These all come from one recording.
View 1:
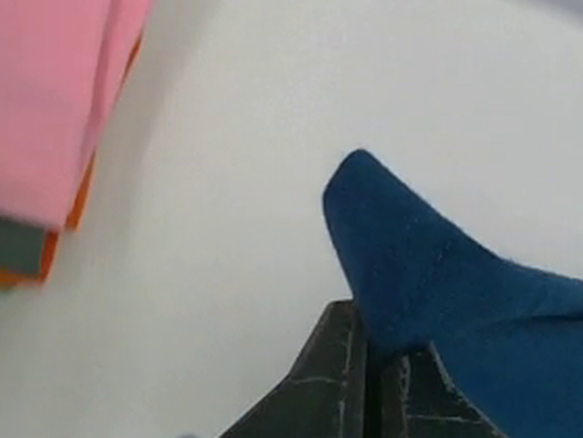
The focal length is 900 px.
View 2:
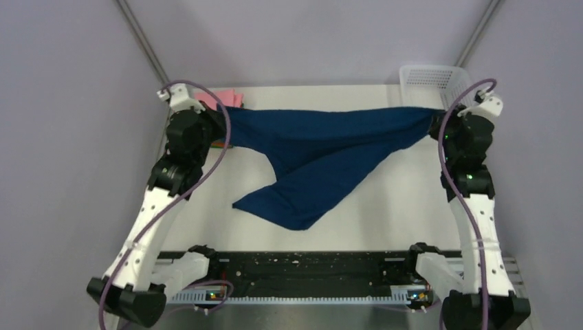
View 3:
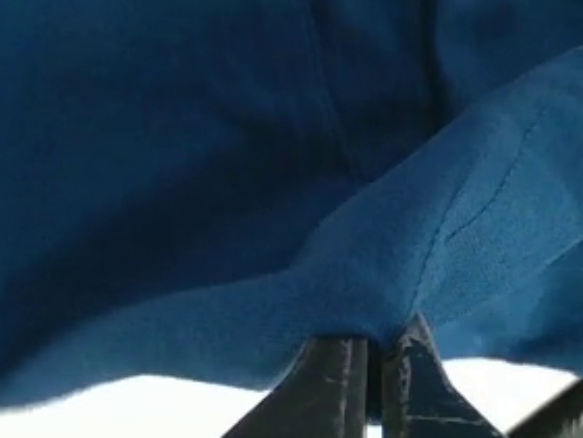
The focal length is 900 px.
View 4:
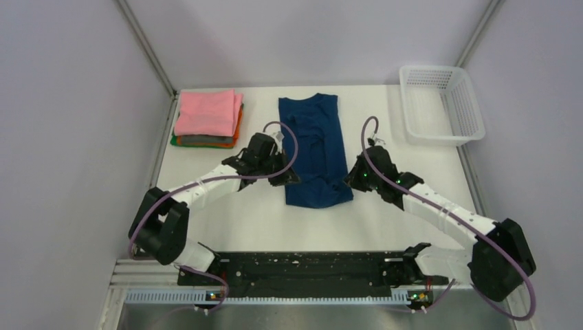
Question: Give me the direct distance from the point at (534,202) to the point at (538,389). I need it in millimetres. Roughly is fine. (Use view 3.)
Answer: I'd say 241 mm.

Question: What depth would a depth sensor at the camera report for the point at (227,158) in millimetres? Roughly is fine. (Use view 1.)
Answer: That's 532 mm.

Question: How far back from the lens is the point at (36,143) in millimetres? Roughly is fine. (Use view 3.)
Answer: Roughly 193 mm from the viewpoint.

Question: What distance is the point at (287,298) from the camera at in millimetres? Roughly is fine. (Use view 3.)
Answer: Somewhere near 141 mm.

